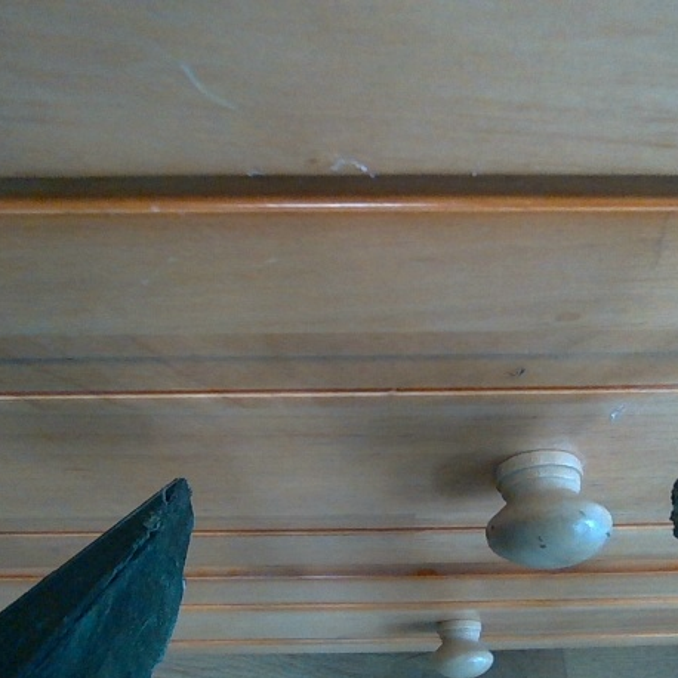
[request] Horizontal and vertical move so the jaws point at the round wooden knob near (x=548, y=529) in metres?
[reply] 0.026 right, 0.014 down
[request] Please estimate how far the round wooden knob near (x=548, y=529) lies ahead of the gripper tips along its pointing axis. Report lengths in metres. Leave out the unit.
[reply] 0.006
